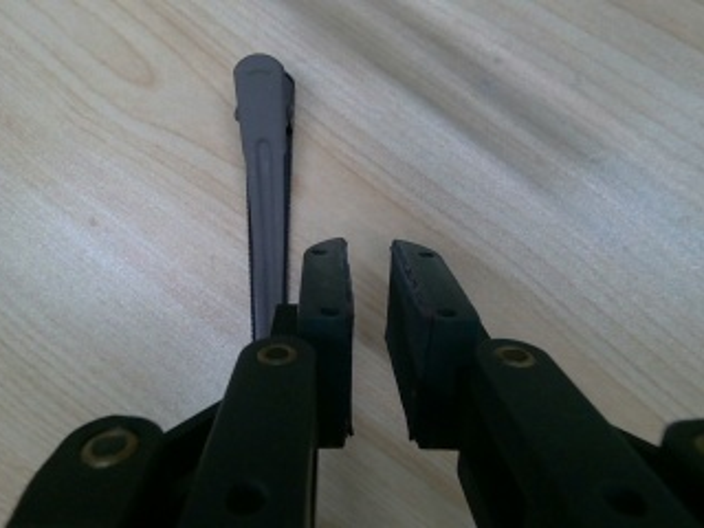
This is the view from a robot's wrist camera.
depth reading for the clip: 0.117 m
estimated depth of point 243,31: 0.124 m
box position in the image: No box visible
